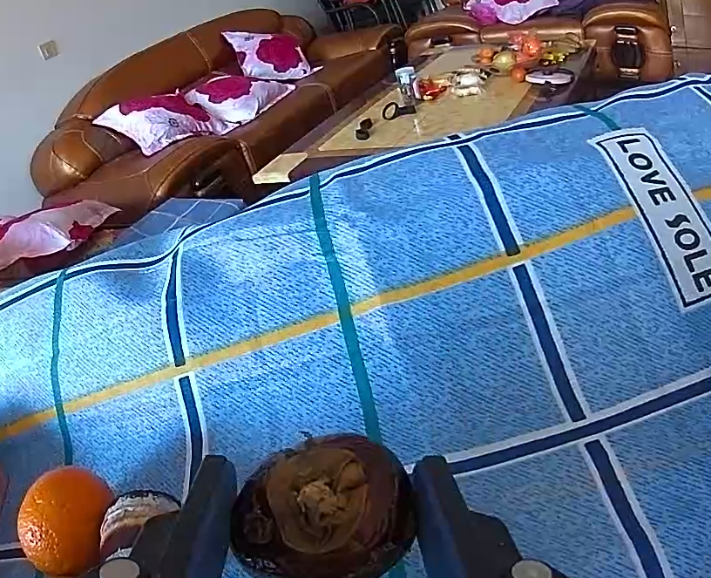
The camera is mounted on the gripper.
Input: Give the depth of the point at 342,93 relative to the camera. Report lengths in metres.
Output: 2.586 metres.
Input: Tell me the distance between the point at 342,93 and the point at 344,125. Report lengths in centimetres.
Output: 110.0 centimetres.
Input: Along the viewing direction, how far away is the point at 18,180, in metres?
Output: 2.130 metres.
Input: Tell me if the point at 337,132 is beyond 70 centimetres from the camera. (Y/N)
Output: Y.
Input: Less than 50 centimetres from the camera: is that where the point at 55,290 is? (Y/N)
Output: Y.
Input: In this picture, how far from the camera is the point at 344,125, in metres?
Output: 1.598 metres.
